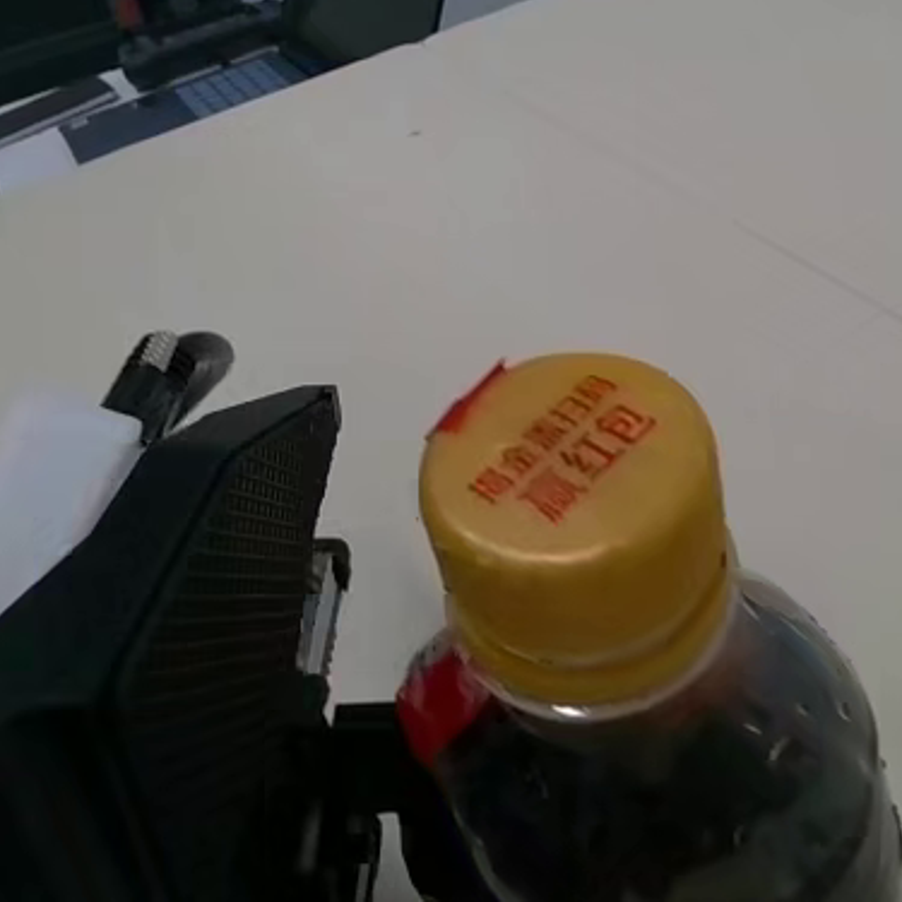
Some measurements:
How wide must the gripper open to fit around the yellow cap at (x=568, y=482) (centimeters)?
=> 2.6 cm
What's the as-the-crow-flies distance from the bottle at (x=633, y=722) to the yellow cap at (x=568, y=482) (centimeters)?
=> 3.0 cm
